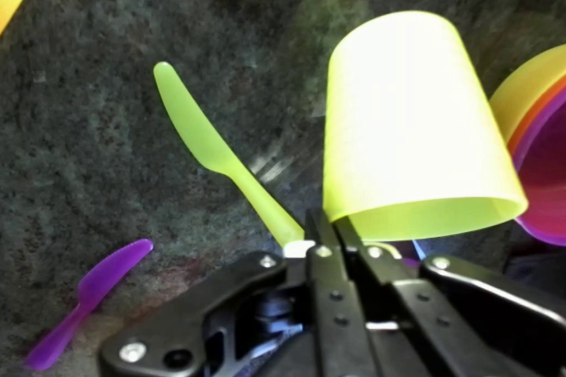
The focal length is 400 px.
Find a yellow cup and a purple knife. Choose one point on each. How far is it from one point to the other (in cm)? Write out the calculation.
Yellow cup: pixel (407, 122), depth ≈ 13.9 cm
Purple knife: pixel (89, 302), depth ≈ 32.2 cm
Gap across the image ≈ 21.5 cm
Depth gap = 32.2 - 13.9 = 18.3 cm
Total distance = √(gap across the image² + depth gap²) = √(21.5² + 18.3²) = 28.2 cm
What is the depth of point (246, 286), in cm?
10.7
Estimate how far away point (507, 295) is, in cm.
10.4
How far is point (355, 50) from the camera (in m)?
0.168
